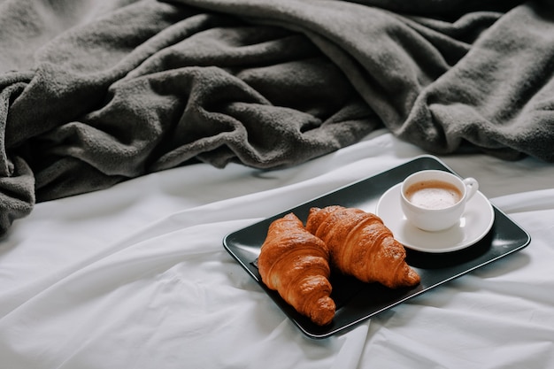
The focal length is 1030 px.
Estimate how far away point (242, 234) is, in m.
1.252
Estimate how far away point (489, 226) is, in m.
1.219
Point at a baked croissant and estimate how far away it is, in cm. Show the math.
Position in the image: (297, 268)
Edges: (274, 220), (325, 324)
Size in the image = √((325 − 274)² + (324 − 220)²) = 116 px
Physical size ≈ 12.7 cm
Distance from the camera = focal length × physical size / size in the image = 1030 × 12.7 / 116 = 112.8 cm
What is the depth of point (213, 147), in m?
1.364
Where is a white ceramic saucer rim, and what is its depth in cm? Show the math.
Position in the image: (434, 234)
Edges: (377, 215), (489, 229)
Size in the image = √((489 − 377)² + (229 − 215)²) = 113 px
Physical size ≈ 13.6 cm
Distance from the camera = focal length × physical size / size in the image = 1030 × 13.6 / 113 = 124.0 cm
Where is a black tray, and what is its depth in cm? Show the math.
Position in the image: (380, 295)
Edges: (244, 266), (528, 234)
Size in the image = √((528 − 244)² + (266 − 234)²) = 286 px
Physical size ≈ 33.2 cm
Distance from the camera = focal length × physical size / size in the image = 1030 × 33.2 / 286 = 119.6 cm
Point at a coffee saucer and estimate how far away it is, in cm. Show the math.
Position in the image: (440, 239)
Edges: (377, 215), (490, 227)
Size in the image = √((490 − 377)² + (227 − 215)²) = 114 px
Physical size ≈ 13.6 cm
Distance from the camera = focal length × physical size / size in the image = 1030 × 13.6 / 114 = 122.9 cm
